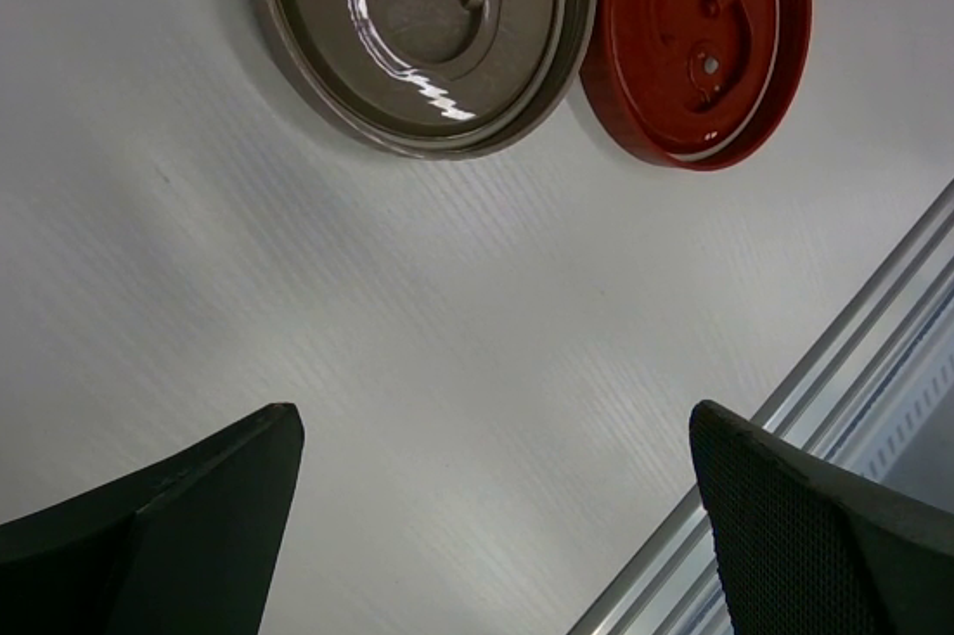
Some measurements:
Nudging the red lid at (696, 56) sideways with fingers on its left side in the camera's view: away from the gripper or toward the gripper? Answer: away from the gripper
If the image were rotated by 180 degrees, would the grey lid at (435, 33) lie to the right or left of the red lid at (696, 56)? Answer: right
